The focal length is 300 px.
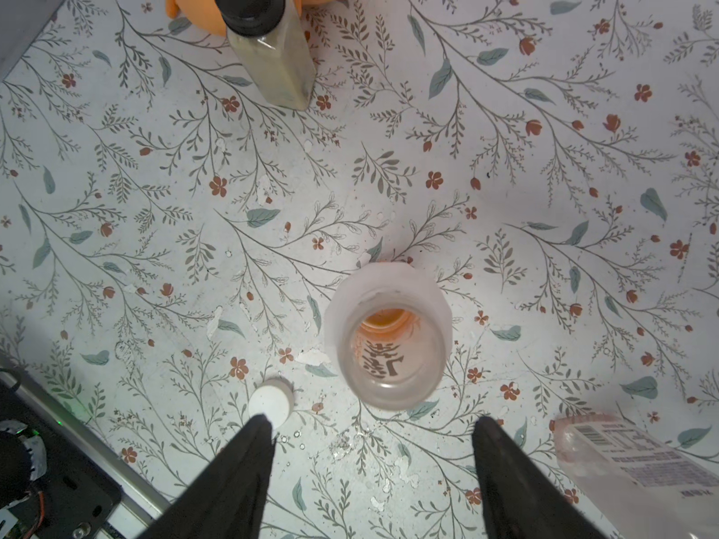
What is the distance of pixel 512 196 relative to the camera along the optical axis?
10.95 inches

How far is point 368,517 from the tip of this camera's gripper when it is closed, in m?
0.251

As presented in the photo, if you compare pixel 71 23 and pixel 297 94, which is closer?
pixel 297 94

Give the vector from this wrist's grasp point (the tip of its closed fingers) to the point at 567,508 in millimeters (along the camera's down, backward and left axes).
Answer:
(-4, 37, -37)

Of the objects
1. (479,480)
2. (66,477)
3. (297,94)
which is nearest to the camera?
(479,480)

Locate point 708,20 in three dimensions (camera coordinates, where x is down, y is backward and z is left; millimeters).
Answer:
(-221, -268, -333)

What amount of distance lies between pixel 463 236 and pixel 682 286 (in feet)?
0.682

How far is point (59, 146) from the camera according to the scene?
0.306 m

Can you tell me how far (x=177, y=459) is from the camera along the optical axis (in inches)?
11.65

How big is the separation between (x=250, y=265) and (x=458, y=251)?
7.83 inches

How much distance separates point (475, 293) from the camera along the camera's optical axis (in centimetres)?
27.9

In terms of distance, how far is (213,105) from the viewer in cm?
29.7

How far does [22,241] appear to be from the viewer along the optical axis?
307 mm

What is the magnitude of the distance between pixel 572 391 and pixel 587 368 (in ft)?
0.081

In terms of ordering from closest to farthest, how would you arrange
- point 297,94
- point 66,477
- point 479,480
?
point 479,480 → point 297,94 → point 66,477

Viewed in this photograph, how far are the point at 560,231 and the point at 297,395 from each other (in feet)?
0.940

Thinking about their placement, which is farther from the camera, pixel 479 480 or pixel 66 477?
pixel 66 477

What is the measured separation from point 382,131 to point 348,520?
1.124ft

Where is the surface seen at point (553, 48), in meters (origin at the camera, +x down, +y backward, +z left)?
(-0.198, -0.277, -0.186)

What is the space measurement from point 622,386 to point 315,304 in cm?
29.4

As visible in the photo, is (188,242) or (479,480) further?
(188,242)

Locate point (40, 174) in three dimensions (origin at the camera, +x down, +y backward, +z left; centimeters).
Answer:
(-8.7, -30.7, 31.2)

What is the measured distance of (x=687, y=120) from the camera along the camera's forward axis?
269 mm

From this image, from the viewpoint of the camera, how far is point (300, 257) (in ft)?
0.953

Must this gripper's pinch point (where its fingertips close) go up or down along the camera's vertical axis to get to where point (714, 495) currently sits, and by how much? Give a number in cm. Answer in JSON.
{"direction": "down", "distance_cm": 7.4}

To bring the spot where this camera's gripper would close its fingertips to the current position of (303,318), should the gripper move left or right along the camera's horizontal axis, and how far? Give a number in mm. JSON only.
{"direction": "left", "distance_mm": 58}

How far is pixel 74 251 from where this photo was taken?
0.998 ft
